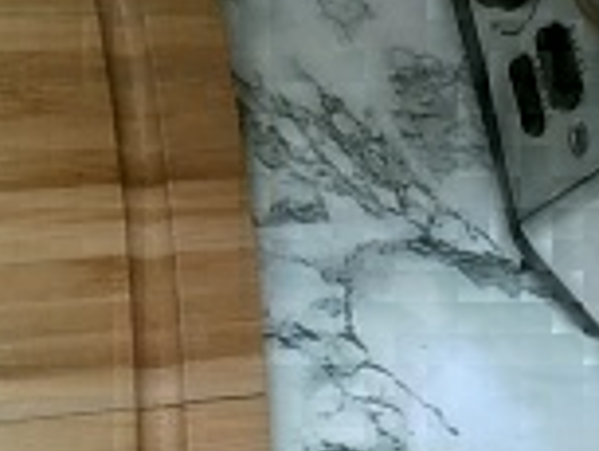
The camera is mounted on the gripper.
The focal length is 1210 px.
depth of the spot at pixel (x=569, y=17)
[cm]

21.5

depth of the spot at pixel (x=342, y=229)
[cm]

27.1

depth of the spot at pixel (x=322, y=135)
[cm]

27.6

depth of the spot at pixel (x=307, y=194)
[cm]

27.2

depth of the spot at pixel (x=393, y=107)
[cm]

28.1

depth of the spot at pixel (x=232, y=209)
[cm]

25.0

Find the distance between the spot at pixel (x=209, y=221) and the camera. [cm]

24.8

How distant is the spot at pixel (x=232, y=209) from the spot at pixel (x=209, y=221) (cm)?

0.5

